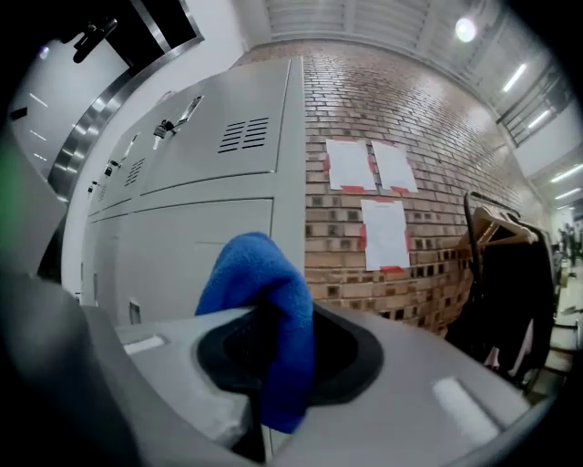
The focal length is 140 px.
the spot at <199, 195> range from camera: 147 mm
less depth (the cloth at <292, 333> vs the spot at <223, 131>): The cloth at <292, 333>
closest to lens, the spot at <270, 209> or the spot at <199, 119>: The spot at <270, 209>
